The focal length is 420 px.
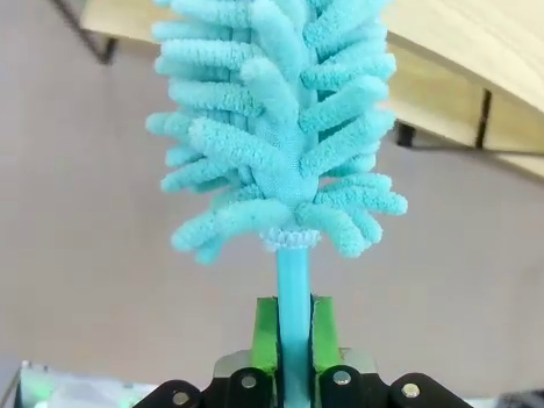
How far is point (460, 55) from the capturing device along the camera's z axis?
0.199 metres

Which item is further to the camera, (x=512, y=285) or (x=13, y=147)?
(x=512, y=285)

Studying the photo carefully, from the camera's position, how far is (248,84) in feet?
0.359

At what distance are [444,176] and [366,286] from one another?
0.663 feet

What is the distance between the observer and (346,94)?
118 millimetres

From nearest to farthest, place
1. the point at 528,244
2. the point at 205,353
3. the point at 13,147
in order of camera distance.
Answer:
the point at 13,147, the point at 205,353, the point at 528,244

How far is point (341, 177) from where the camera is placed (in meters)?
0.132

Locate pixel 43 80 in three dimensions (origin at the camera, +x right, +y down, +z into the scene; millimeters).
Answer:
(-269, -147, 434)

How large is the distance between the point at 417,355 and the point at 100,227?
523 mm

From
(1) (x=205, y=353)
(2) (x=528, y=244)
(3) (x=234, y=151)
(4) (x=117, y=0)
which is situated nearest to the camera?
(3) (x=234, y=151)

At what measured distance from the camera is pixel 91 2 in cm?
30.3

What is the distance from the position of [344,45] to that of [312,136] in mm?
30

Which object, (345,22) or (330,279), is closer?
(345,22)

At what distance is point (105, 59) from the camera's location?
0.452 metres

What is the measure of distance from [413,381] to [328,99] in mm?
83

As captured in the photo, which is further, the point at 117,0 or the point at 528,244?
the point at 528,244

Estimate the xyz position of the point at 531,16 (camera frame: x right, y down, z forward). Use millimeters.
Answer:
(156, -116, 205)

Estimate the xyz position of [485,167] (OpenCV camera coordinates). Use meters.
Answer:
(0.339, -0.060, 0.613)

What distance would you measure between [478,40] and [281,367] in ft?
0.635

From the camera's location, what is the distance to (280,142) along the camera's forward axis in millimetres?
121

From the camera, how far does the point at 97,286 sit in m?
0.492

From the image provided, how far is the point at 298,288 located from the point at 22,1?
495mm

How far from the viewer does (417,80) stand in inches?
15.71
